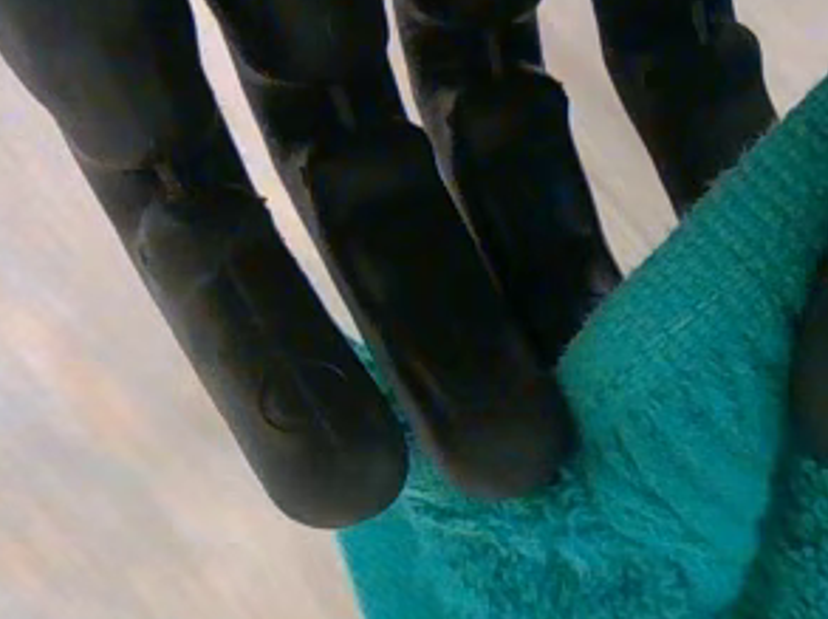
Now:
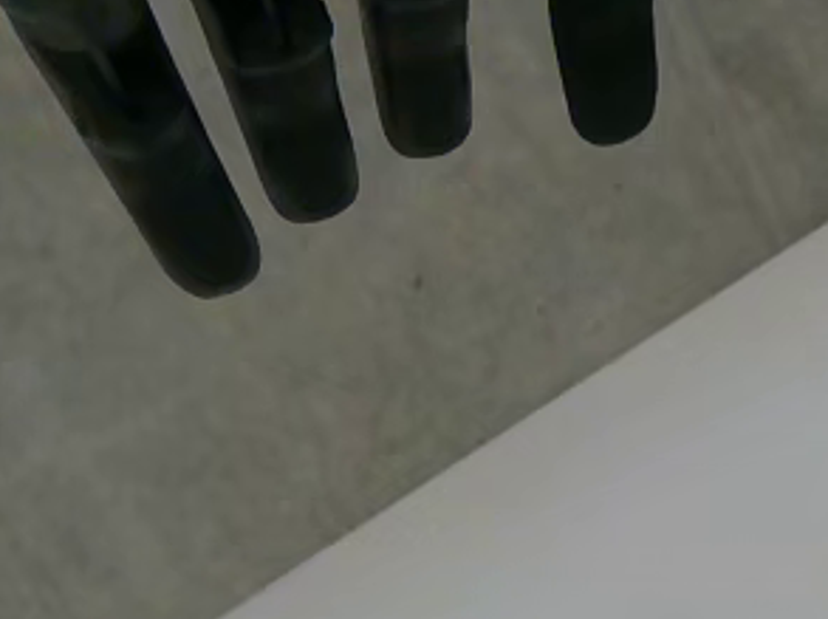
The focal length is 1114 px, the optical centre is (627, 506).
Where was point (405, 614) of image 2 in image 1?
out of view
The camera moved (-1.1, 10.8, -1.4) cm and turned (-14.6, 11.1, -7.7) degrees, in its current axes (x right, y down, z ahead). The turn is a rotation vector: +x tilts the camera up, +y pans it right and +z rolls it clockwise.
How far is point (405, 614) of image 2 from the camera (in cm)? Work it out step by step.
Match in image 1: out of view, so can't triangulate
Estimated depth ≈ 50.5 cm
